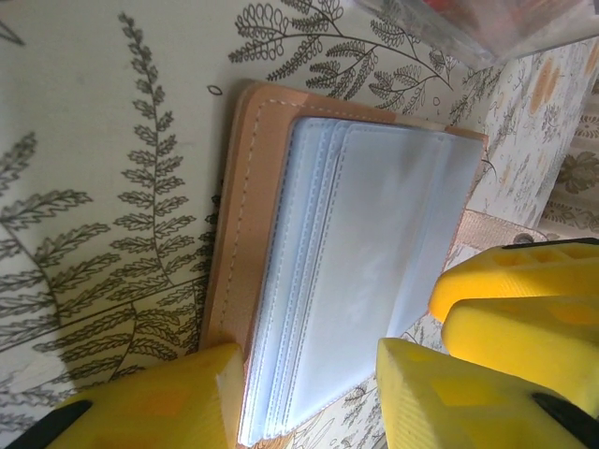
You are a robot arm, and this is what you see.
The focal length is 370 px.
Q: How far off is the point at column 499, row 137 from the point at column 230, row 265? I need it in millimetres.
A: 211 mm
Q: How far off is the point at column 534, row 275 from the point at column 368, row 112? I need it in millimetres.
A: 77 mm
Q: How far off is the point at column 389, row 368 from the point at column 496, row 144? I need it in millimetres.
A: 197 mm
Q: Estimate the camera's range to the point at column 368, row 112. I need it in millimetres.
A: 97 mm
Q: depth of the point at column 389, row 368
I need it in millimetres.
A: 78 mm
